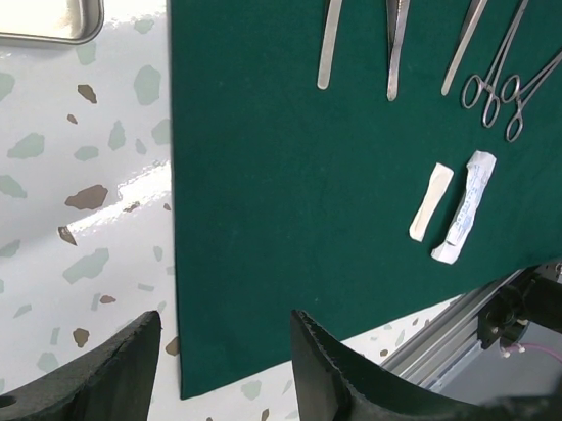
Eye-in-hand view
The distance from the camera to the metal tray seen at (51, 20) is 16.8 cm.
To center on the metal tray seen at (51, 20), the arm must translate left.
